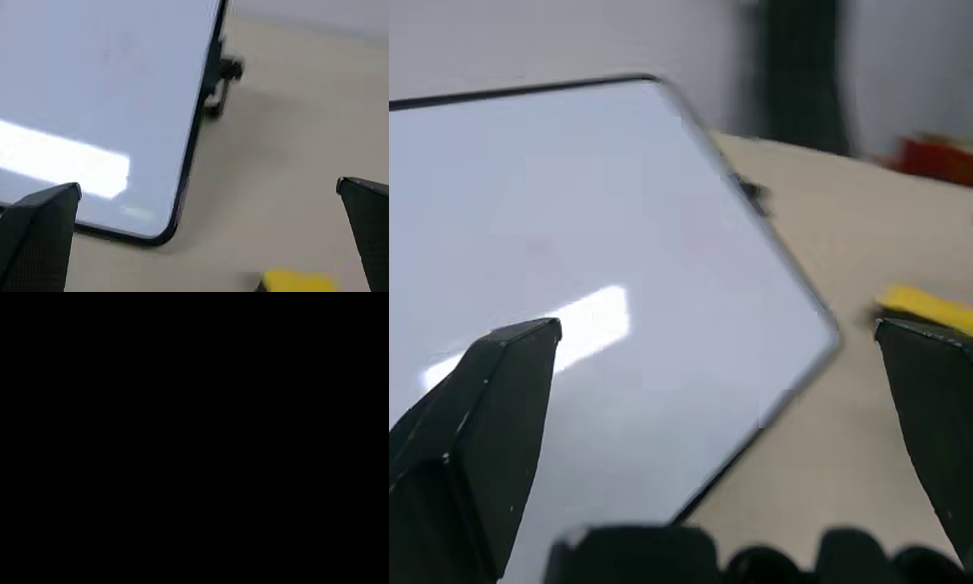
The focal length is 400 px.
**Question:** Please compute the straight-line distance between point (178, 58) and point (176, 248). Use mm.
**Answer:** roughly 105 mm

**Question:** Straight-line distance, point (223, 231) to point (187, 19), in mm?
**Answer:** roughly 122 mm

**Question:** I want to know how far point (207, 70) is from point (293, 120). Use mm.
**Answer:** roughly 93 mm

